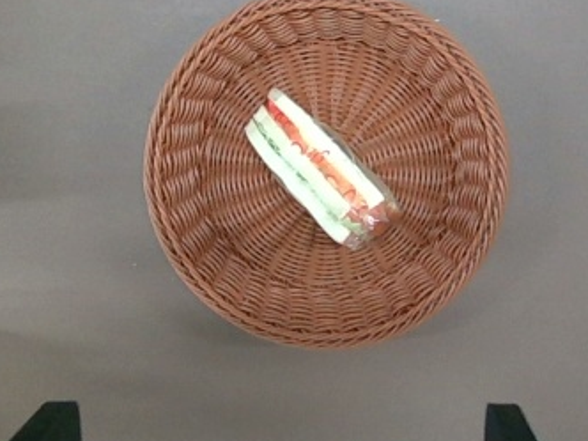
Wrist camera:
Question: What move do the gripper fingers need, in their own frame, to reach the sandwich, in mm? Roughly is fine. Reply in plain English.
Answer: 1 millimeter to the right, 10 millimeters up and 354 millimeters forward from the fingertips.

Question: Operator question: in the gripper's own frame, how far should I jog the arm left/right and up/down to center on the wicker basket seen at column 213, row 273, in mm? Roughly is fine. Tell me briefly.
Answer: Move 92 millimeters to the left and 84 millimeters down.

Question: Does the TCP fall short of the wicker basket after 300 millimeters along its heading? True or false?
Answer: true

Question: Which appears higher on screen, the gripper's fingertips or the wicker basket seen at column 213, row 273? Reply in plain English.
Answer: In the image, the wicker basket seen at column 213, row 273 appears higher than the gripper's fingertips.

